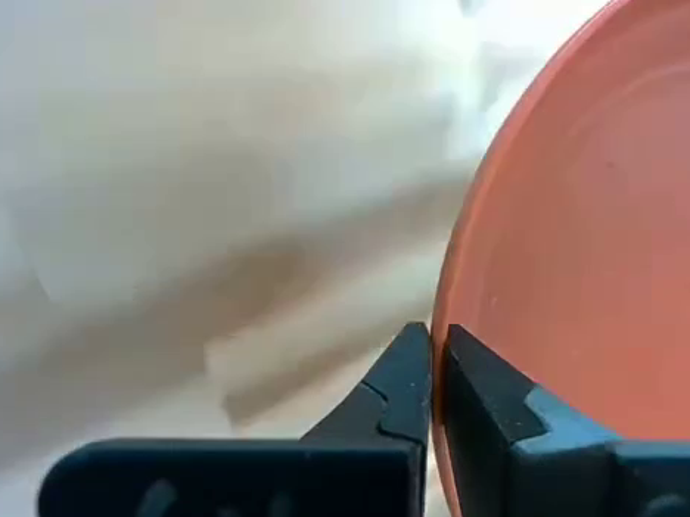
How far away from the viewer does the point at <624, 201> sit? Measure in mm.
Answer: 126 millimetres.
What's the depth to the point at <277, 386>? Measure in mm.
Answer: 275 millimetres.
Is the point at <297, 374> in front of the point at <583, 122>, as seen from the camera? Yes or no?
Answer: No.
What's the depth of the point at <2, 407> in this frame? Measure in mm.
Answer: 212 millimetres.
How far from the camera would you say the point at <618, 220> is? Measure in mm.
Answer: 126 millimetres.
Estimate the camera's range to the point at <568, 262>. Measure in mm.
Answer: 125 millimetres.
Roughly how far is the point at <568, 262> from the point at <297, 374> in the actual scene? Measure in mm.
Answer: 191 millimetres.
